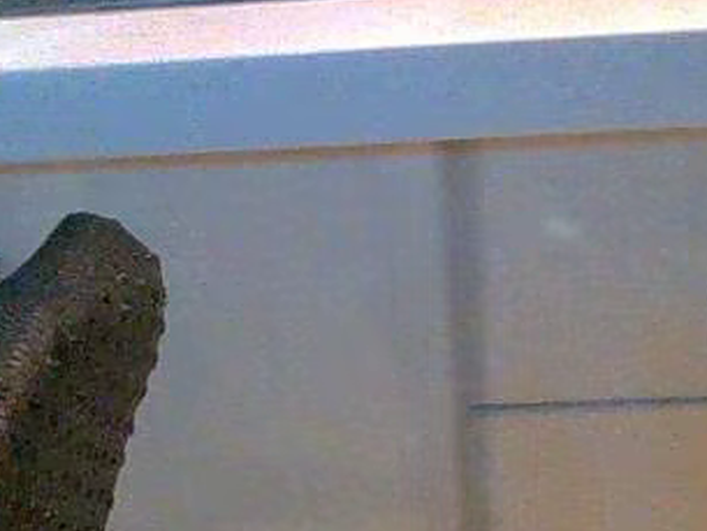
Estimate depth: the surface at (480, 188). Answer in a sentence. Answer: I'd say 33.0 centimetres.
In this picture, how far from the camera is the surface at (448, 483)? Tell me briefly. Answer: 41.6 centimetres or so.
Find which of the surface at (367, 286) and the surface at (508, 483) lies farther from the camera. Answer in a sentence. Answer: The surface at (508, 483) is more distant.
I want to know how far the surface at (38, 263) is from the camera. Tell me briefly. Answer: Roughly 8.7 centimetres from the viewpoint.
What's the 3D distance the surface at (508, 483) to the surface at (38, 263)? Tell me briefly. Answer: About 35.4 centimetres.
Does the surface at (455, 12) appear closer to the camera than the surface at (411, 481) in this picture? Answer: Yes
